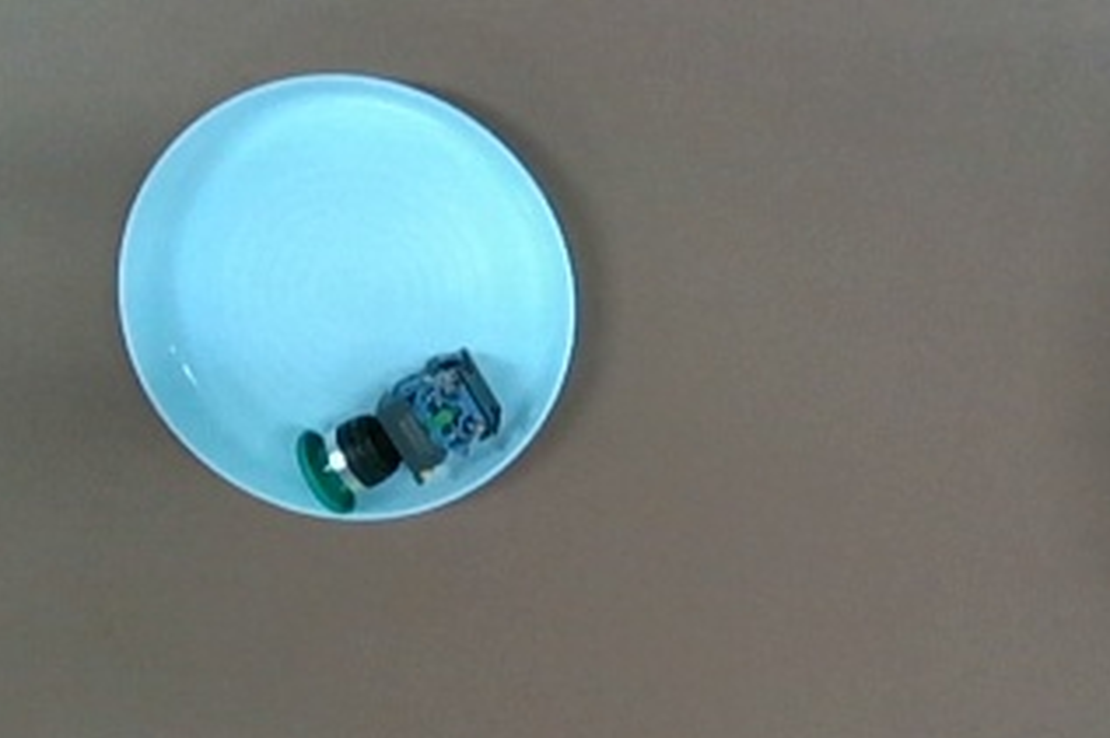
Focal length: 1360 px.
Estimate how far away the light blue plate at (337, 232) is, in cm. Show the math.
Real size ~ 18.3 cm
Edge pixels: (120, 299), (572, 299)
Size in pixels = 572 - 120 = 452 px
Distance from the camera = focal length * real size / size in pixels = 1360 * 18.3 / 452 = 55.1 cm
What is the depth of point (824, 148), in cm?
54.1
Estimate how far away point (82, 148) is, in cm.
54.7
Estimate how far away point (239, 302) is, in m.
0.559
